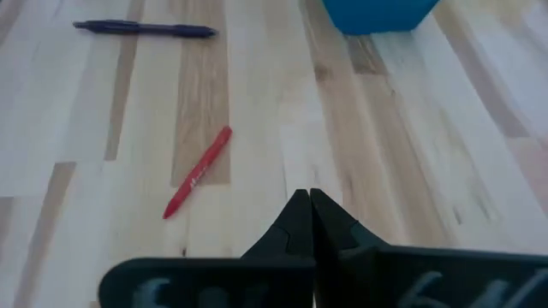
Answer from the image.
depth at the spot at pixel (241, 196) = 8.5 in.
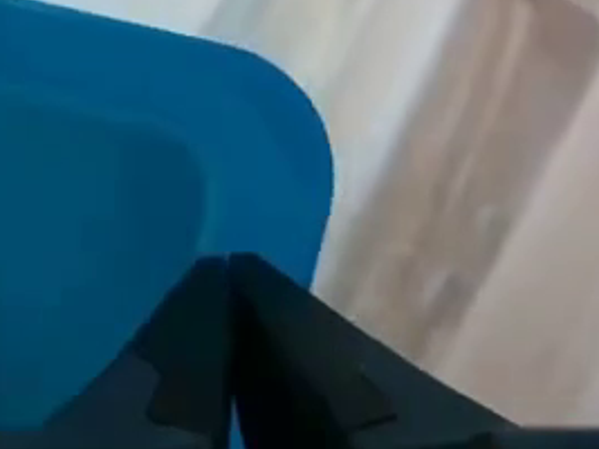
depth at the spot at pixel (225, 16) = 6.5 in.
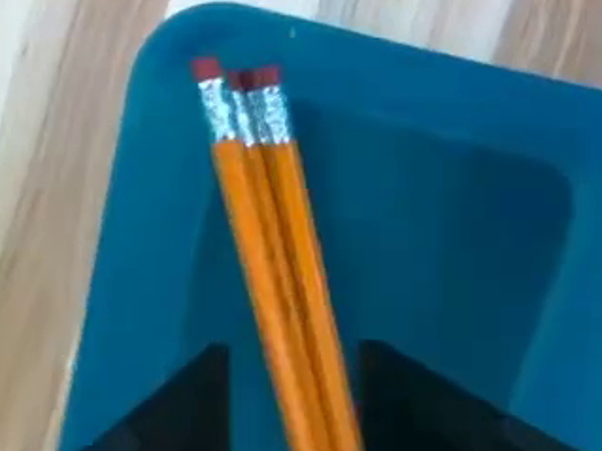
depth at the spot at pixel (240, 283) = 7.4 in.
